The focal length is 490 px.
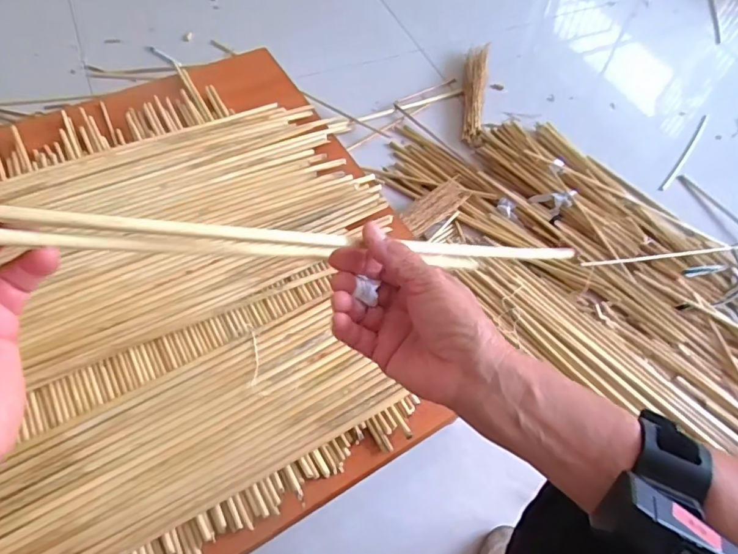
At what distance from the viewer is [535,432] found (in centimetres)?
27.9

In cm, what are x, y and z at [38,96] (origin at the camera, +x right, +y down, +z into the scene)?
(-71.8, -39.1, 105.8)

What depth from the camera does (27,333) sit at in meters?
0.54

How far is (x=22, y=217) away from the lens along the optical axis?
236mm

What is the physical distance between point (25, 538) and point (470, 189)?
2.741ft

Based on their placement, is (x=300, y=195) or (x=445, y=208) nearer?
(x=300, y=195)

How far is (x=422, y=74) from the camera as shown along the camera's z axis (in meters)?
1.15

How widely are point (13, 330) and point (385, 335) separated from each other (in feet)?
0.71

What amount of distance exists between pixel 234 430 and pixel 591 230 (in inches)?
28.87

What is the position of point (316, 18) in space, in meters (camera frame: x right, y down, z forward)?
(-0.137, -0.669, 1.258)

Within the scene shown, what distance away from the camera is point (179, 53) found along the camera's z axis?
1.14m

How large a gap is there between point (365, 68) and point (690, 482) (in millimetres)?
1102

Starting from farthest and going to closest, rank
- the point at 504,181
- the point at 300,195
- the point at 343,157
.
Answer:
the point at 504,181 → the point at 343,157 → the point at 300,195

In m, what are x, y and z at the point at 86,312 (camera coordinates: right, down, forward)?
(-0.320, 0.040, 0.551)

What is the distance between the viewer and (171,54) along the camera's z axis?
3.742ft

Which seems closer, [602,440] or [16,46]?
[602,440]

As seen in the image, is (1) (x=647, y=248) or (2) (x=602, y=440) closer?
(2) (x=602, y=440)

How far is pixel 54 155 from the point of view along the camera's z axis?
673mm

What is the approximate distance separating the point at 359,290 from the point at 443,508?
49.3 centimetres

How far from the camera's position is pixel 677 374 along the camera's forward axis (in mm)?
813

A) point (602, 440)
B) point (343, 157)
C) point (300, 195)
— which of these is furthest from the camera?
point (343, 157)

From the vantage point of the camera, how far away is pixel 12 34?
1123 mm

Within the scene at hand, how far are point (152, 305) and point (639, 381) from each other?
2.421 feet
